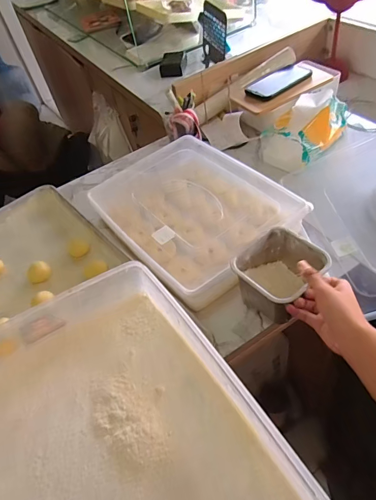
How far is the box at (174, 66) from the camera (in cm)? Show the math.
Edges: (159, 64), (186, 64)
Actual span ≈ 9.3 cm
Apparent span = 186 − 159 = 27 px
Focal length ≈ 370 px
Distance from the camera = focal length × actual span / apparent span = 370 × 9.3 / 27 = 127.4 cm
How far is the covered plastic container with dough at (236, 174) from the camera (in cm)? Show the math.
Edges: (166, 287), (283, 186)
Actual span ≈ 30.2 cm
Apparent span = √((283 − 166)² + (287 − 186)²) = 155 px
Distance from the camera = focal length × actual span / apparent span = 370 × 30.2 / 155 = 72.1 cm
